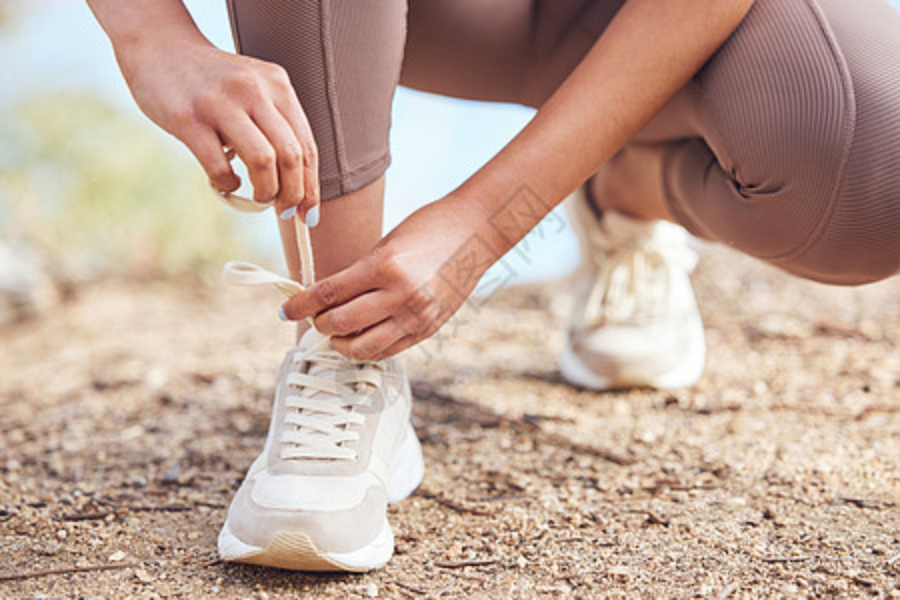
Give me the direct distance from the white sneaker near (327, 467) to the surface at (755, 477).
Answer:
312 millimeters
Which is closer to the camera if you compare the surface at (755, 477) and the surface at (177, 35)?
Answer:
the surface at (177, 35)
Please tell me the depth of the white sneaker near (327, 467) as seen from the camera.
Answer:
818 millimeters
The surface at (429, 81) — depth?
Answer:
1040 millimeters
camera to the surface at (849, 471) distance pls
Answer:
936 millimeters
What's the length of the vector from the surface at (849, 471) to the surface at (429, 81)?
Answer:
426 millimeters
